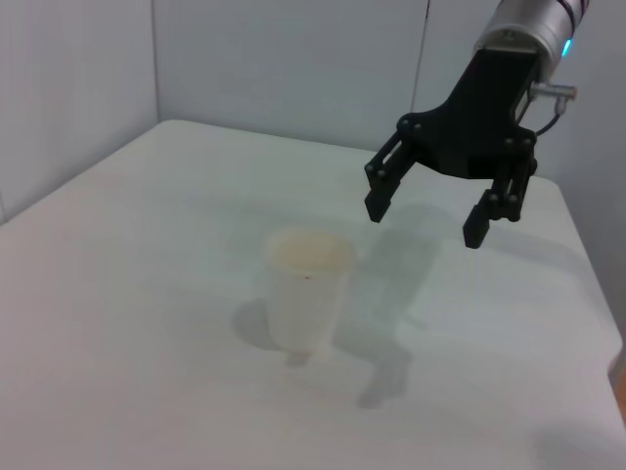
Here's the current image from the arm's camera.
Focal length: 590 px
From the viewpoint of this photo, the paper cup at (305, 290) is 42.7 centimetres away.
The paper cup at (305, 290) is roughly 5.8 centimetres across.
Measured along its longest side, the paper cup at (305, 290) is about 9.8 centimetres.
